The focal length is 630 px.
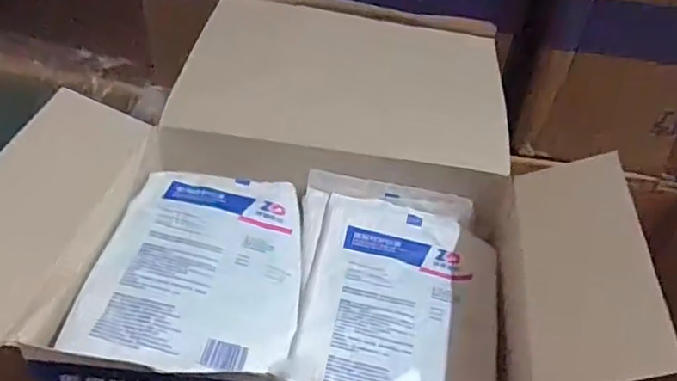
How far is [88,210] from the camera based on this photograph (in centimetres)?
40.4

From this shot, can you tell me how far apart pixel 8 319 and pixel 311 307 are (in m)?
0.17

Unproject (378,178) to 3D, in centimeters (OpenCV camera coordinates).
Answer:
(3.1, -0.9, 48.6)

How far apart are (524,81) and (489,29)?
0.357 feet

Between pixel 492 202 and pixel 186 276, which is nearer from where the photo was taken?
pixel 186 276

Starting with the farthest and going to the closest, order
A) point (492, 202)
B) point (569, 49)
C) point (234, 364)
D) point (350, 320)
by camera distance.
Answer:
point (569, 49), point (492, 202), point (350, 320), point (234, 364)

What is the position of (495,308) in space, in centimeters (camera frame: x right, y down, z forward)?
(10.8, 8.1, 43.2)

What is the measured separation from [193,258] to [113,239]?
52 millimetres

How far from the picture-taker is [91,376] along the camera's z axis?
338 mm

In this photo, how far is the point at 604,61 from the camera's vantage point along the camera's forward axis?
2.094 feet

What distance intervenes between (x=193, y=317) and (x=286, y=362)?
60mm

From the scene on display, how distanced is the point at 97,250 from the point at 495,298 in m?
0.27

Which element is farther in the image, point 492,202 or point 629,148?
point 629,148

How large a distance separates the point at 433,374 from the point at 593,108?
0.41m

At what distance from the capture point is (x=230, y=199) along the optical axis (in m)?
0.45

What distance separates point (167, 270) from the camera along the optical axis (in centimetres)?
39.4

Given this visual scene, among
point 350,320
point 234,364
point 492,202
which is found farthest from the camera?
point 492,202

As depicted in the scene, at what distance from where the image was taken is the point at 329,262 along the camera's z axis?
433 mm

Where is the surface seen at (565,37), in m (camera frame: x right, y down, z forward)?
(0.230, -0.155, 0.634)

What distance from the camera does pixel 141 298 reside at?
0.38 m

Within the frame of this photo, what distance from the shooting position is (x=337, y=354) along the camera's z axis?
1.254 feet

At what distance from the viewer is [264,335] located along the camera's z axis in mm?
379

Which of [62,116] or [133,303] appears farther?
[62,116]
